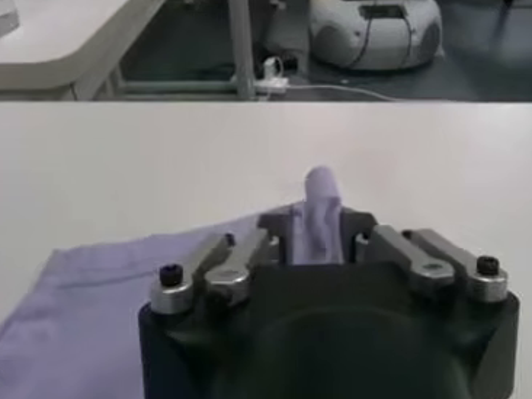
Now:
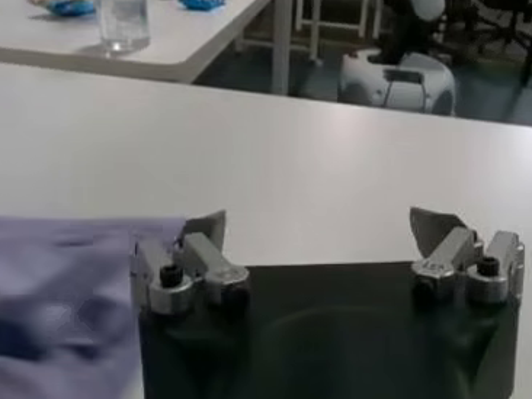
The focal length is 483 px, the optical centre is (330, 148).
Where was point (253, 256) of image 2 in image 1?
out of view
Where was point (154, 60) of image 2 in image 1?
[24, 55]
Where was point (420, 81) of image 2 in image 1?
[403, 16]
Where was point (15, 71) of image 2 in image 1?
out of view
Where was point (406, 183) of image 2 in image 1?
out of view
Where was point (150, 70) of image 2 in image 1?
[20, 73]
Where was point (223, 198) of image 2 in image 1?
out of view
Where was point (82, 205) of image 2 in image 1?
out of view
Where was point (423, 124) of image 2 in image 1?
[530, 128]
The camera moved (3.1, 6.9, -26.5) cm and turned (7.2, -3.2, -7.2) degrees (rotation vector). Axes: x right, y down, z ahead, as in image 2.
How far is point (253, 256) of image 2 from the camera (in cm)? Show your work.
In image 1: out of view, so can't triangulate
Estimated depth ≈ 33.7 cm
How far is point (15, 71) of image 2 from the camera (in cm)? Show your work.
In image 1: out of view, so can't triangulate
Estimated depth ≈ 58.8 cm
